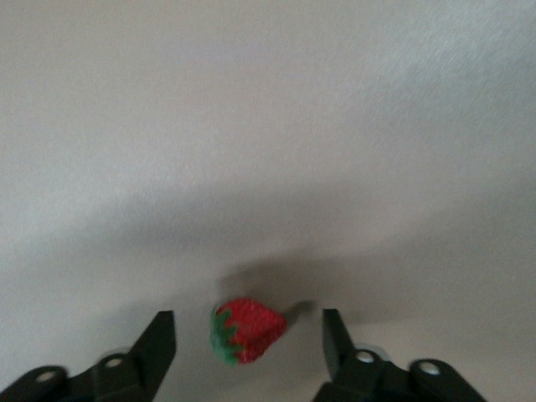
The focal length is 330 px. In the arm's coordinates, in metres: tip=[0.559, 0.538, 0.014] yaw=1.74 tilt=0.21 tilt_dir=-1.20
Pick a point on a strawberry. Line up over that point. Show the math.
Strawberry: pixel (244, 327)
Spot straight below the gripper: (250, 317)
Gap right in the image ~ -0.002 m
Gap up in the image ~ -0.004 m
Image right, in the arm's axes = (cos(yaw), sin(yaw)) = (cos(1.74), sin(1.74)) = (-0.168, 0.986)
Image up, in the arm's axes = (-sin(yaw), cos(yaw)) = (-0.986, -0.168)
Move = gap right * image right + gap up * image up = -0.002 * (-0.168, 0.986) + (-0.004) * (-0.986, -0.168) = (0.004, -0.001) m
Goal = tip + move = (0.559, 0.538) + (0.004, -0.001) = (0.563, 0.537) m
Length of the move = sqrt(0.004**2 + (-0.001)**2) = 0.004 m
Lined up before moving (within 0.02 m)? 0.004 < 0.02, so yes
